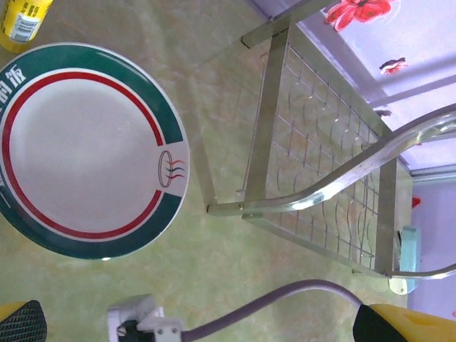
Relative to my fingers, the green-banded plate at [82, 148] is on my left.
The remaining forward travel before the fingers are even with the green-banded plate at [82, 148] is 21.9 cm.
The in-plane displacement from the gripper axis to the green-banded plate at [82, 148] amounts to 11.4 cm to the left and 3.7 cm down.
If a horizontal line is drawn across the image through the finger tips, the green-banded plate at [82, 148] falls above it.
